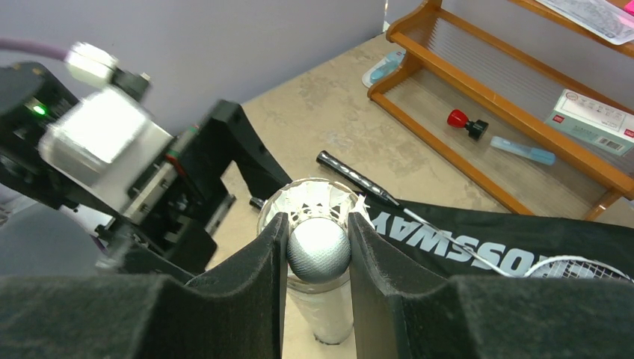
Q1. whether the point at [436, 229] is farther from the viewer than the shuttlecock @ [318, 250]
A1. Yes

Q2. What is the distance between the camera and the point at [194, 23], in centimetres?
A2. Approximately 63.9 cm

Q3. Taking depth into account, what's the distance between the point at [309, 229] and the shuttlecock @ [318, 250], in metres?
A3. Approximately 0.009 m

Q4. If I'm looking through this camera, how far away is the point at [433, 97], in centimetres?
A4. Approximately 75.7 cm

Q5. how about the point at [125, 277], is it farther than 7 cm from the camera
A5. No

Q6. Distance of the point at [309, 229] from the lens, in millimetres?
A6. Approximately 127 mm

